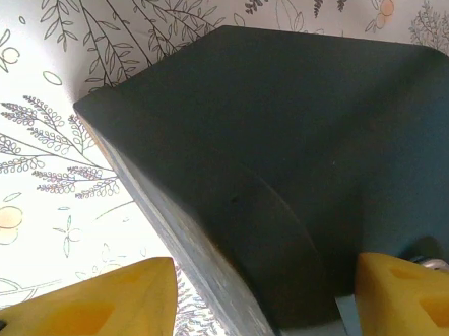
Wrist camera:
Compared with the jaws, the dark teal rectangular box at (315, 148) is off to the right.
